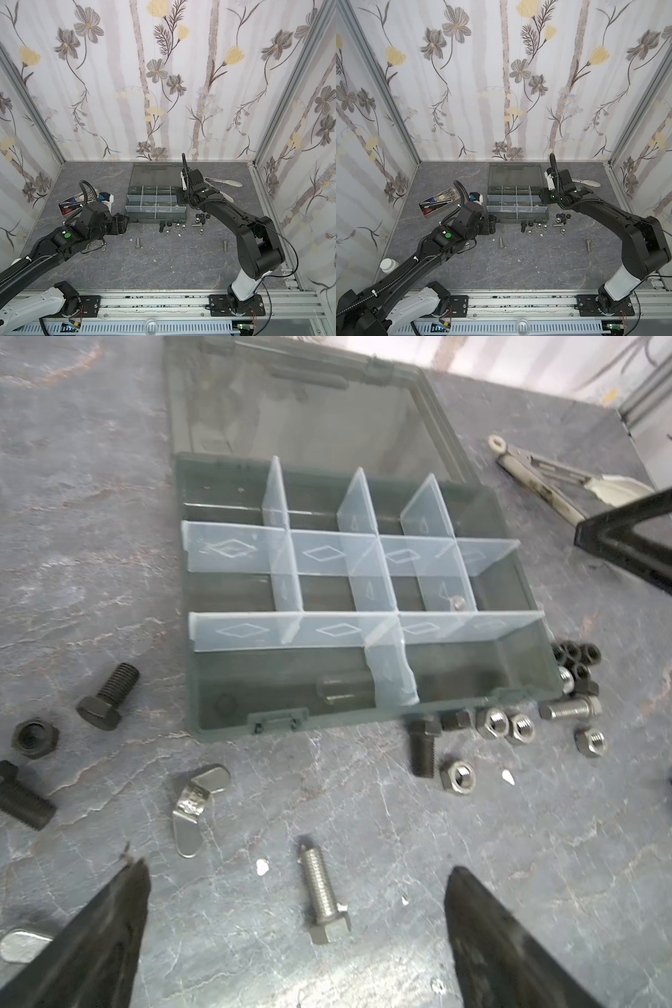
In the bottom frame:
the translucent plastic dividers at (x=352, y=628) fingertip range ... 8.2 inches
